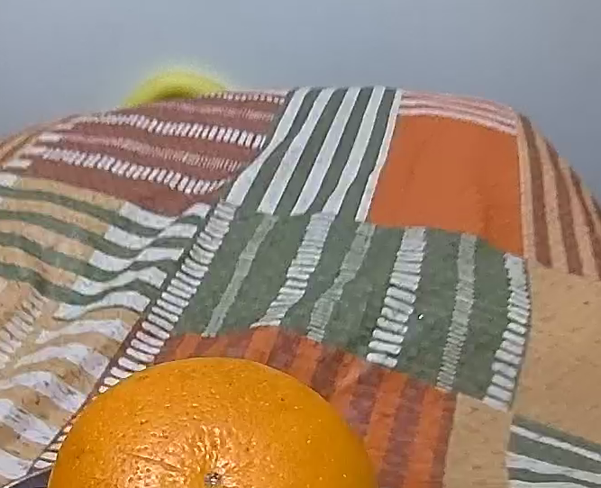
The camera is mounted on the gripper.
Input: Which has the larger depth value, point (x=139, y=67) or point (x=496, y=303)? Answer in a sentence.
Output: Point (x=139, y=67) sits farther back.
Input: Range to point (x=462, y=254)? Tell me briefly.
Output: Close to 34.3 cm.
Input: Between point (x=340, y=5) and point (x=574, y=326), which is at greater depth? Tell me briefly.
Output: Farther: point (x=340, y=5)
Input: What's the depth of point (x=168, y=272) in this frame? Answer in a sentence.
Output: That's 34.2 cm.
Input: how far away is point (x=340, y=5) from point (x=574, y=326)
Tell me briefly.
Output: roughly 94.9 cm
